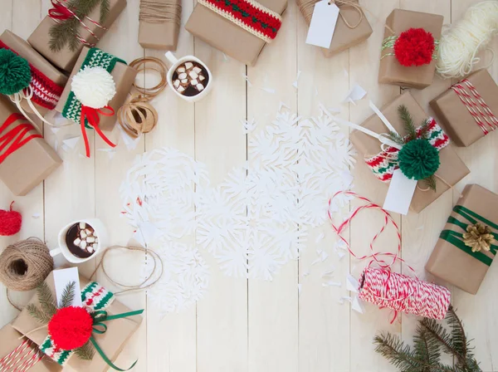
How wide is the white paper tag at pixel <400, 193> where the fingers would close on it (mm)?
47 mm
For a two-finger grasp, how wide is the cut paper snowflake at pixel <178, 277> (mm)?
131 mm
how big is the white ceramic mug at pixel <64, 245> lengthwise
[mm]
113 mm
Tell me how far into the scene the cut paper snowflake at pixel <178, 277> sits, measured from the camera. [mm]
1189 mm
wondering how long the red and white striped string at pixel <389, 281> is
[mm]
288 mm
